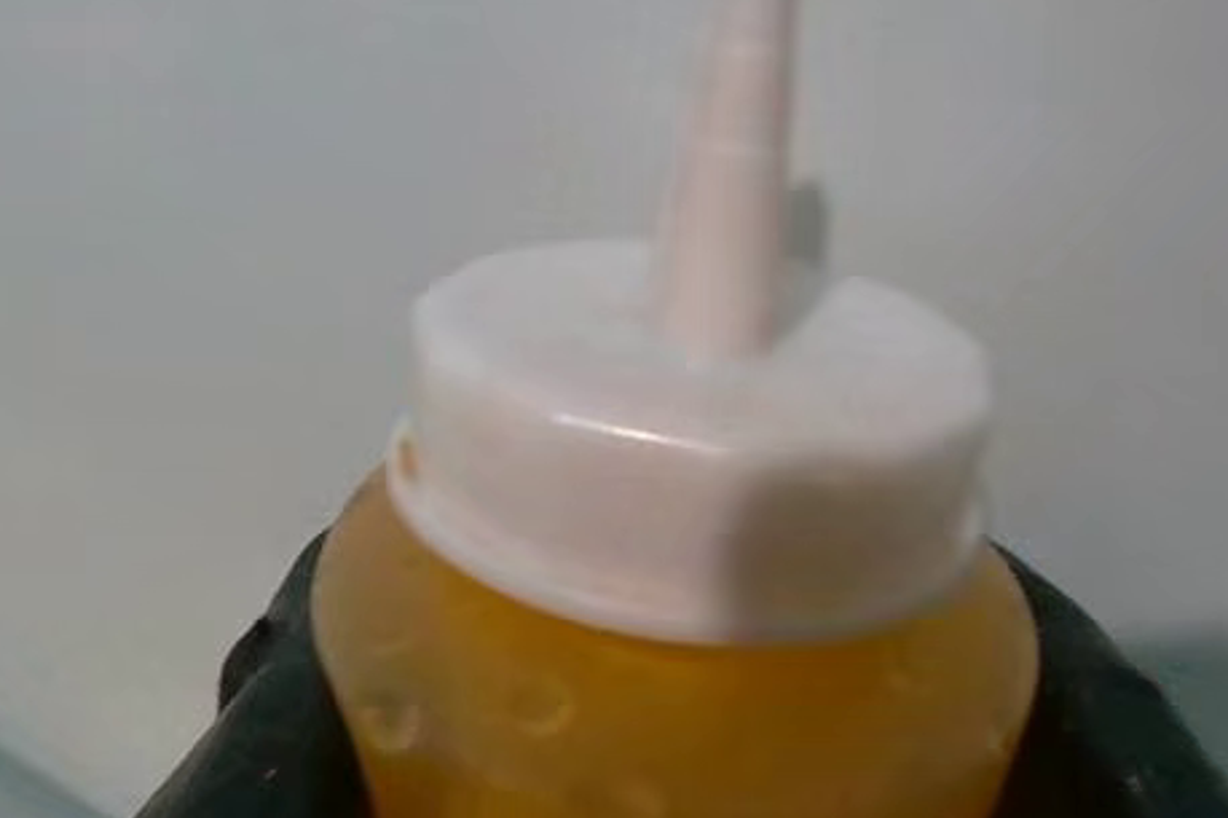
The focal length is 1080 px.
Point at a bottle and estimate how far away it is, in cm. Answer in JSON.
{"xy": [674, 631], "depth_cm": 5.9}
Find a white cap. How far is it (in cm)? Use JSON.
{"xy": [658, 457], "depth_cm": 5.6}
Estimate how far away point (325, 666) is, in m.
0.065
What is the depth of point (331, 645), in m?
0.065
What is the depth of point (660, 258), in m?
0.073
